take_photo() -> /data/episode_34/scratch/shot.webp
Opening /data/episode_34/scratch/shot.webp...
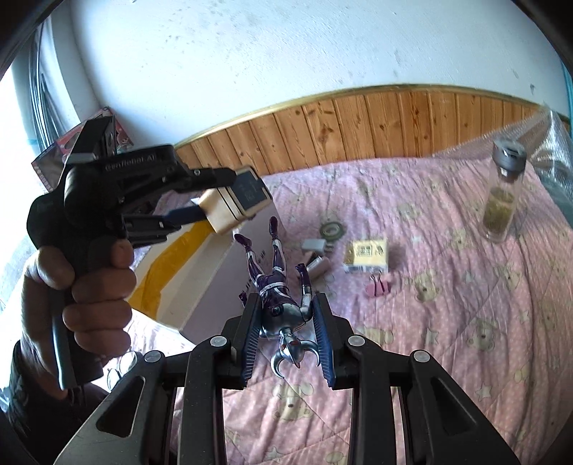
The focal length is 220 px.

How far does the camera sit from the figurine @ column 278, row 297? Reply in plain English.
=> Measured from the camera, the figurine @ column 278, row 297 is 124 mm away.
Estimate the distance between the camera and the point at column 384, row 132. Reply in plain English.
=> The depth of the point at column 384, row 132 is 537 mm.
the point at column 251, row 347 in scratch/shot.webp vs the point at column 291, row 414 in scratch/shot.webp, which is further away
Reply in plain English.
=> Of the point at column 251, row 347 in scratch/shot.webp and the point at column 291, row 414 in scratch/shot.webp, the one farther from the camera is the point at column 291, row 414 in scratch/shot.webp.
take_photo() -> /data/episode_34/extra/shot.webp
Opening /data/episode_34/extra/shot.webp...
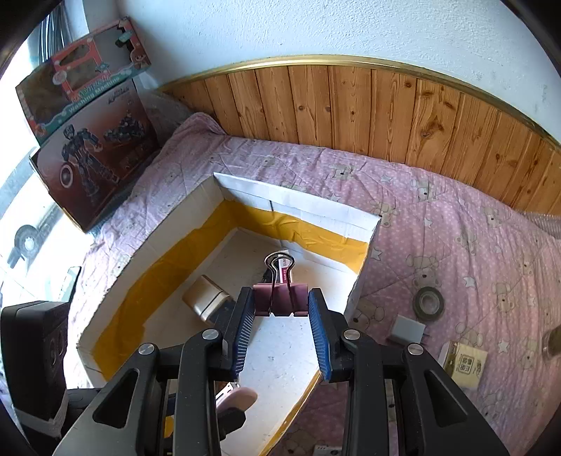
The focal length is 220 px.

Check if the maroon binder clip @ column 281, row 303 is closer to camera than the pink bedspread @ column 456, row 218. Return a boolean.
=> true
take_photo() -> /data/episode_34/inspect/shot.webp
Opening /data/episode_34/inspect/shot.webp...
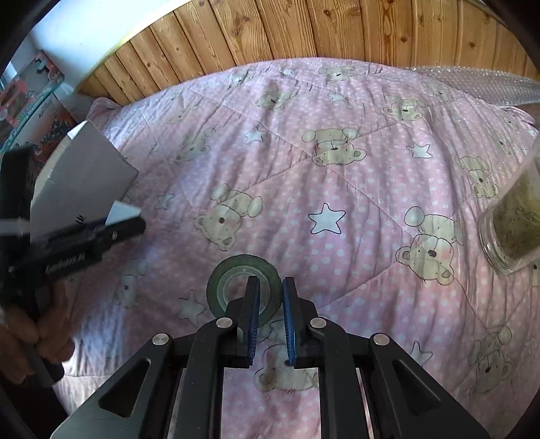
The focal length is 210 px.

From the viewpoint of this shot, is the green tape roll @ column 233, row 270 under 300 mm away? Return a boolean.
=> true
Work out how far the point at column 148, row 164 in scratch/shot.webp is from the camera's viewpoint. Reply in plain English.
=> The range from the camera to the point at column 148, row 164 in scratch/shot.webp is 112 mm.
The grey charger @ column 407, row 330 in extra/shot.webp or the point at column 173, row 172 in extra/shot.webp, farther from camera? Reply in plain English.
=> Of the pair the grey charger @ column 407, row 330 in extra/shot.webp and the point at column 173, row 172 in extra/shot.webp, the one farther out is the point at column 173, row 172 in extra/shot.webp.
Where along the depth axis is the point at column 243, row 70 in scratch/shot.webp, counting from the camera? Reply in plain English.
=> The distance from the camera to the point at column 243, row 70 in scratch/shot.webp is 504 mm.
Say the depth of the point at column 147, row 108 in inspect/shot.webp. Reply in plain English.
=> The range from the camera to the point at column 147, row 108 in inspect/shot.webp is 402 mm.
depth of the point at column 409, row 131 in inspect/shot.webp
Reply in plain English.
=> The picture puts the point at column 409, row 131 in inspect/shot.webp at a depth of 173 mm.
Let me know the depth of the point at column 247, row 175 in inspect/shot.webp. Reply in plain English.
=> Looking through the camera, the point at column 247, row 175 in inspect/shot.webp is about 195 mm away.
